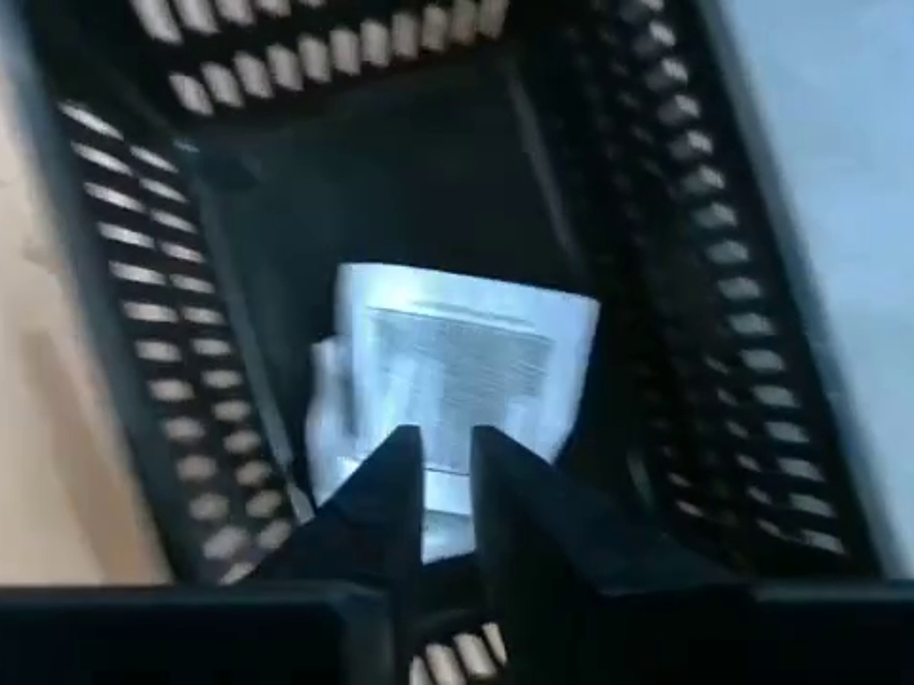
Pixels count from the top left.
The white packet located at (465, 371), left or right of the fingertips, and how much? 0.6 centimeters to the right.
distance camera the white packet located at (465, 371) Around 14.2 centimeters.
